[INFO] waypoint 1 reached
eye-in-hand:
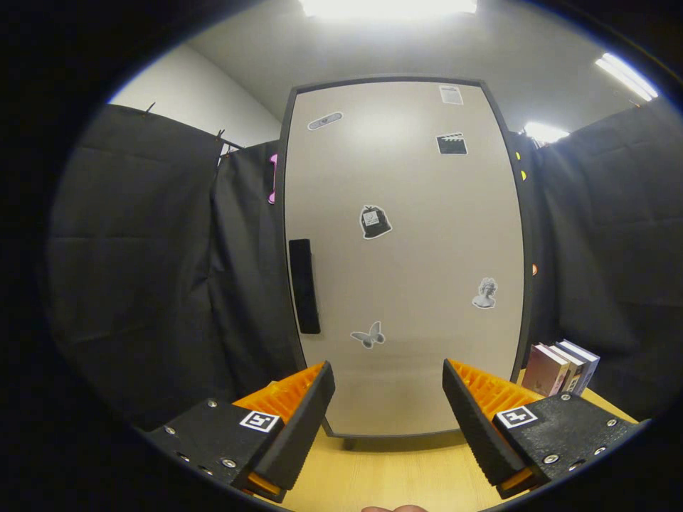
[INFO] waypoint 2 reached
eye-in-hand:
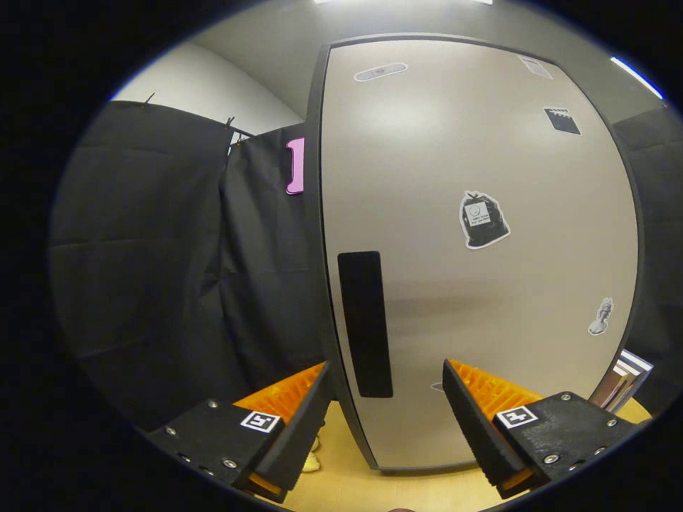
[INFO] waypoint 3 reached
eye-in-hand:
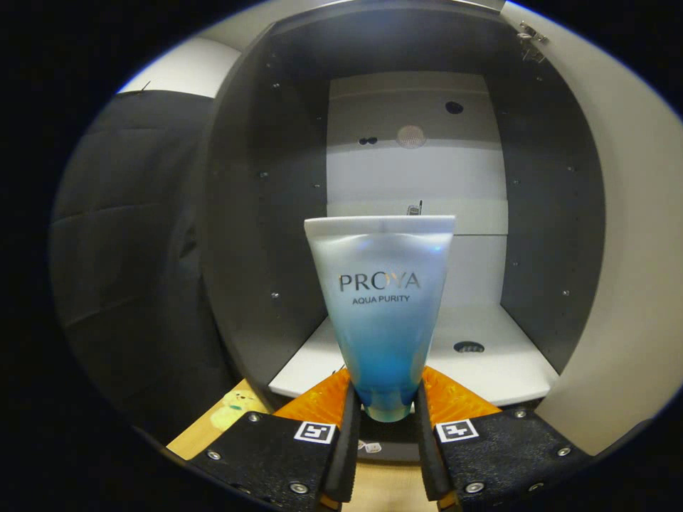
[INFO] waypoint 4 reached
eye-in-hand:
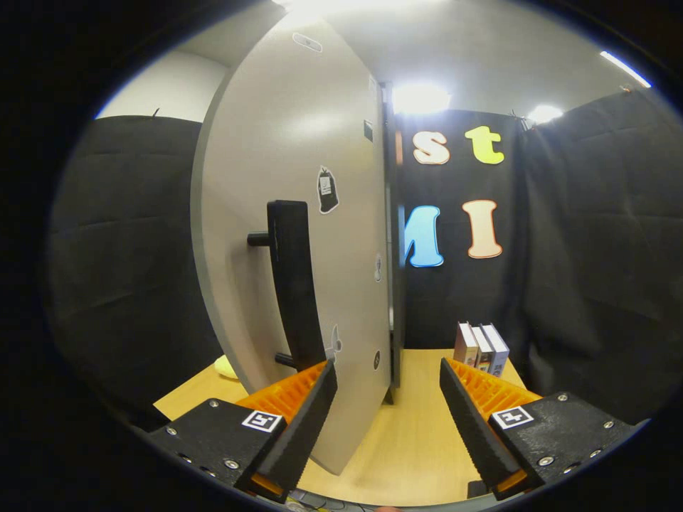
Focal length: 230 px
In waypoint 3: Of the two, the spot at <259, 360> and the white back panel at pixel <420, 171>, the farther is the white back panel at pixel <420, 171>.
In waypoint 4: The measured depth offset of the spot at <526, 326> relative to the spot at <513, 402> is 29.3 inches.
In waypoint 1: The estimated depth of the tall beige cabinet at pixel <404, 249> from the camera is 11.5 inches.
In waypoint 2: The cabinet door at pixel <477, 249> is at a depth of 6.0 inches.
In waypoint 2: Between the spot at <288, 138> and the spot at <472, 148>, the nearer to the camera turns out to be the spot at <472, 148>.
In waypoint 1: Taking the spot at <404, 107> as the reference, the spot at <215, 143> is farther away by 30.9 inches.
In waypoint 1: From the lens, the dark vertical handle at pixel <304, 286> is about 12.4 inches away.
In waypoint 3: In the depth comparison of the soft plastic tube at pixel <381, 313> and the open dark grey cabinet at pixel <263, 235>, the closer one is the soft plastic tube.
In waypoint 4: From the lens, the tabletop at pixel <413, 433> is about 15.8 inches away.
